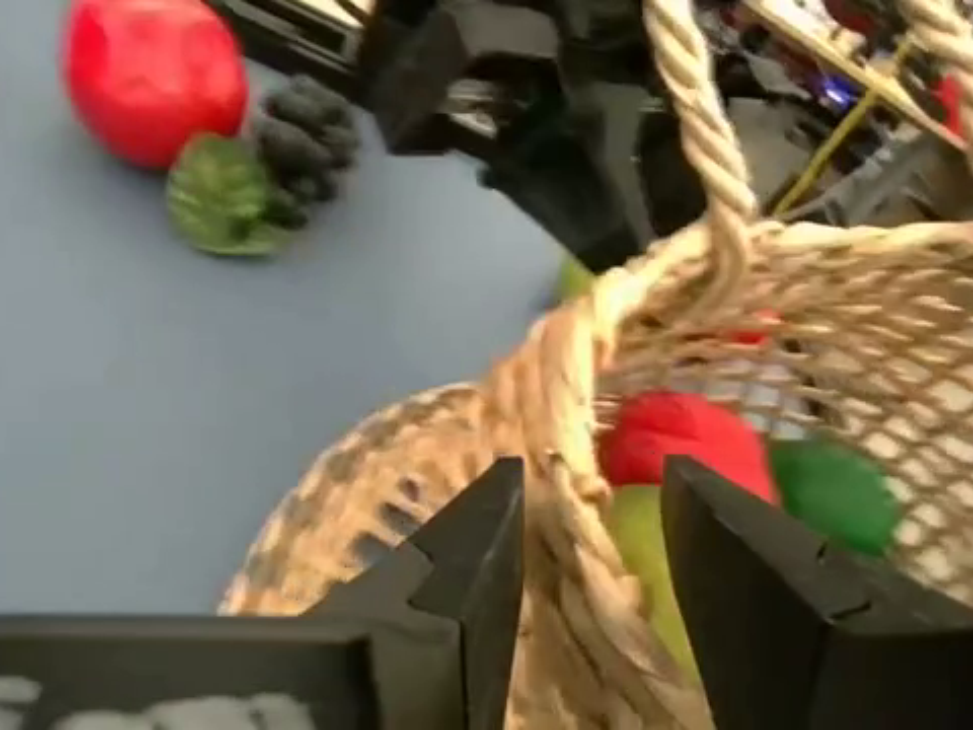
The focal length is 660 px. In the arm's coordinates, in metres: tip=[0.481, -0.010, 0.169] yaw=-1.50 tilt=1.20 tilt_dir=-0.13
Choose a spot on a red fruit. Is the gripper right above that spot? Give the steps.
Red fruit: at (153, 53)
Where the gripper would land: below the picture
Error right in the picture ≈ -0.147 m
Error up in the picture ≈ 0.226 m
Picture right, in the arm's axes = (cos(yaw), sin(yaw)) = (cos(-1.50), sin(-1.50)) = (0.071, -0.997)
Picture up, in the arm's axes = (-sin(yaw), cos(yaw)) = (0.997, 0.071)
Move = error right · picture right + error up · picture up = -0.147 · (0.071, -0.997) + 0.226 · (0.997, 0.071) = (0.215, 0.163) m
New position = tip + move = (0.481, -0.010) + (0.215, 0.163) = (0.696, 0.153) m
Distance to move = √(0.215² + 0.163²) = 0.270 m
Lined up (within 0.02 m)? 0.270 ≥ 0.02, so no
